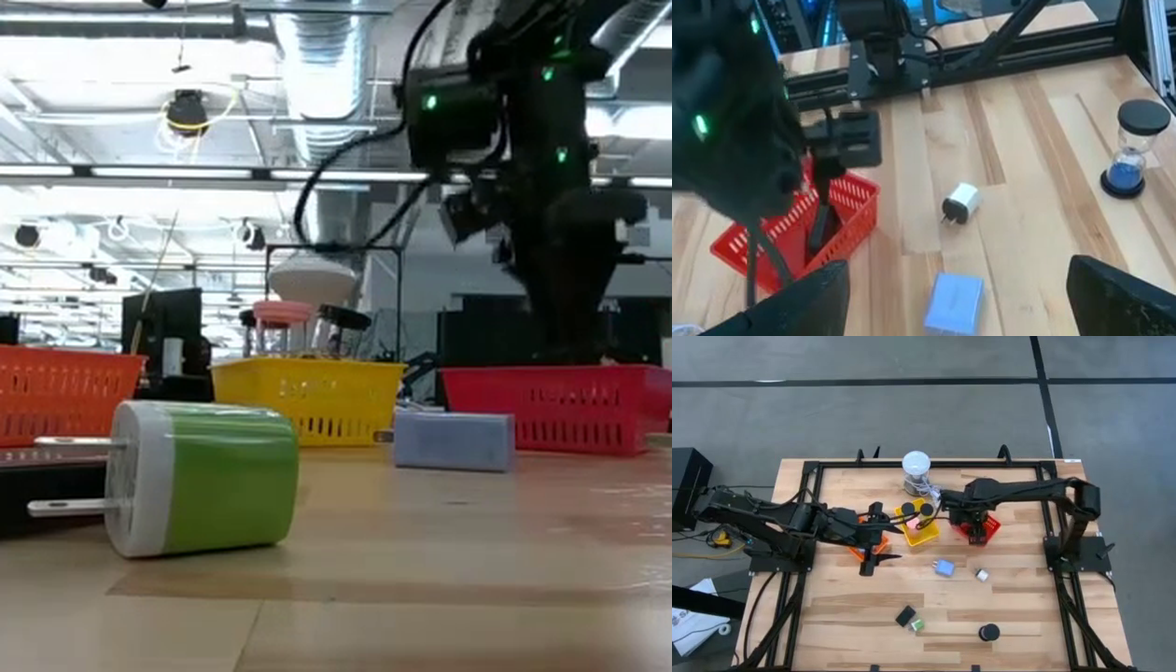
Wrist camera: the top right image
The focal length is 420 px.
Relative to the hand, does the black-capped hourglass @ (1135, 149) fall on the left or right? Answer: right
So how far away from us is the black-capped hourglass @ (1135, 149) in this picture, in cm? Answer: 41.8
